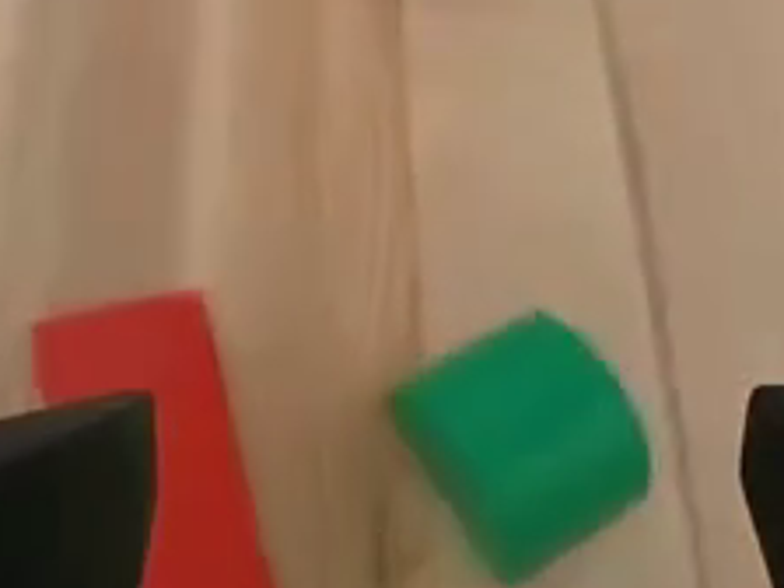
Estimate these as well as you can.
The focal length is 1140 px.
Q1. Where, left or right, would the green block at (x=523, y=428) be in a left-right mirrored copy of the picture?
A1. Left.

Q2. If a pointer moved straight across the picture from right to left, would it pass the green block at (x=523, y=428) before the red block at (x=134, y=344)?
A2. Yes.

